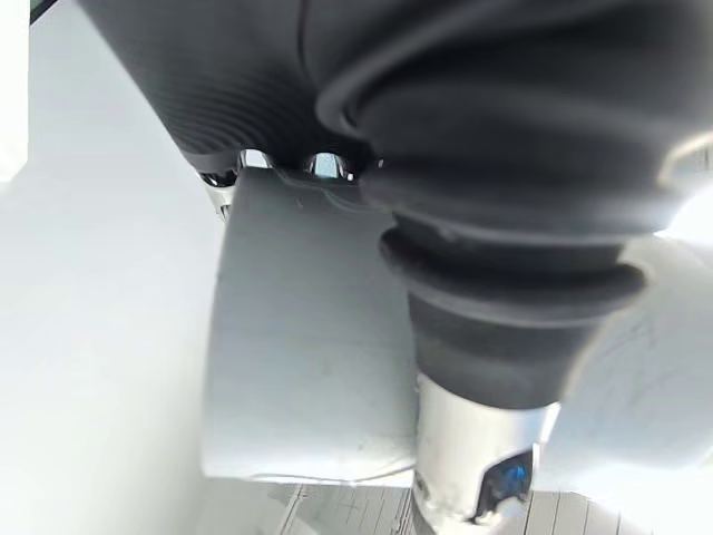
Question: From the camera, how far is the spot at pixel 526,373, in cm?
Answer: It's 6.3 centimeters away.

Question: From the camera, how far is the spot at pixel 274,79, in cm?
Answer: It's 6.7 centimeters away.

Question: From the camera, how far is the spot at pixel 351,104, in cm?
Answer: It's 6.1 centimeters away.

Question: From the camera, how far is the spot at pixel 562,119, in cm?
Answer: It's 4.7 centimeters away.

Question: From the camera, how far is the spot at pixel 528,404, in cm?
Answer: It's 6.6 centimeters away.

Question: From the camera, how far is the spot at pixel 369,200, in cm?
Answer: It's 6.7 centimeters away.

